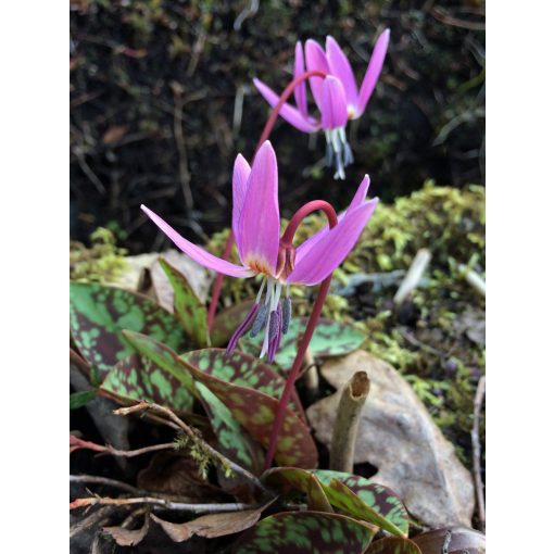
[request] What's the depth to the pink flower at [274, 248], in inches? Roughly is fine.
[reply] 11 in
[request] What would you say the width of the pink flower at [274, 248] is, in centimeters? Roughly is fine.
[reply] 5 cm
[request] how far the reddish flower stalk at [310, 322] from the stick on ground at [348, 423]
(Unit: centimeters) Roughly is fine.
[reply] 4 cm
